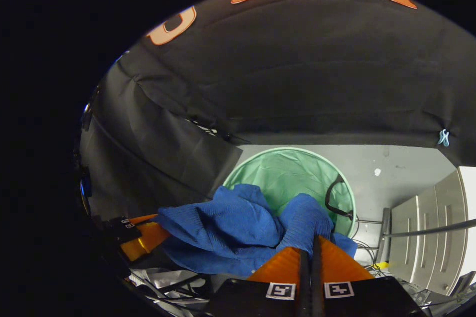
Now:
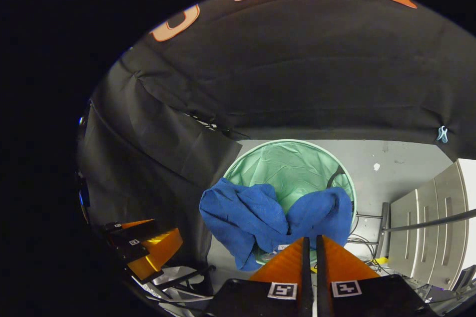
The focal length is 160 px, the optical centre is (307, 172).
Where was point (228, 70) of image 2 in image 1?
[227, 75]
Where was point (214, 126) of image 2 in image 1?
[214, 131]
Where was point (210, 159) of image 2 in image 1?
[211, 165]
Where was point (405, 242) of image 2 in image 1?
[405, 248]
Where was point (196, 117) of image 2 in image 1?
[196, 122]
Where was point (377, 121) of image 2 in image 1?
[378, 126]
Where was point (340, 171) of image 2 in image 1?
[340, 180]
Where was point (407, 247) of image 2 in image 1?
[407, 253]
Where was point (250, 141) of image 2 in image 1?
[251, 146]
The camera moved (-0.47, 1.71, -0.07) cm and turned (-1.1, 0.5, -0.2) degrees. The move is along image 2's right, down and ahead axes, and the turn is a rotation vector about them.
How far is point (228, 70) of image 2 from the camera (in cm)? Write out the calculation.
Match in image 1: (227, 75)
Lens distortion: too large to triangulate
Depth by eye ≈ 49.4 cm
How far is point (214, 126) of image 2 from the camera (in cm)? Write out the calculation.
Match in image 1: (214, 131)
Lens distortion: too large to triangulate
Depth by eye ≈ 83.9 cm
